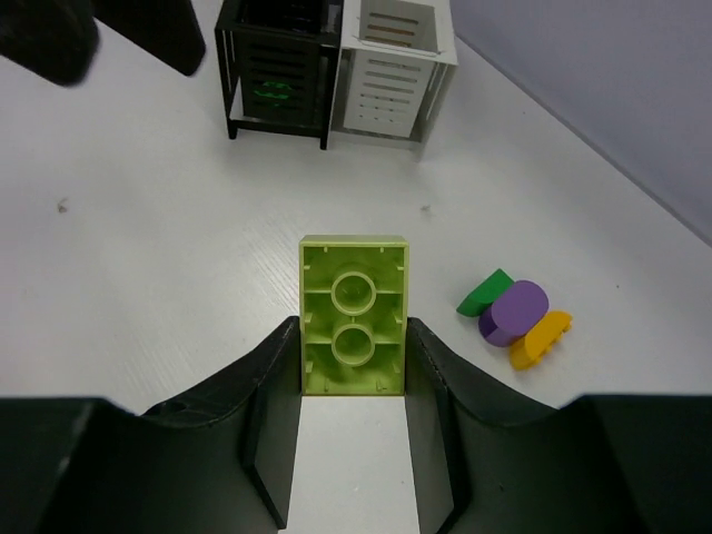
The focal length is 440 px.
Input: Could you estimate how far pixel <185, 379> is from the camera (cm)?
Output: approximately 34.8 centimetres
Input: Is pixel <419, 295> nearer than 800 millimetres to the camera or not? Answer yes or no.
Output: yes
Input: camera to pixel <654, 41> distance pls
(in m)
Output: approximately 0.474 metres
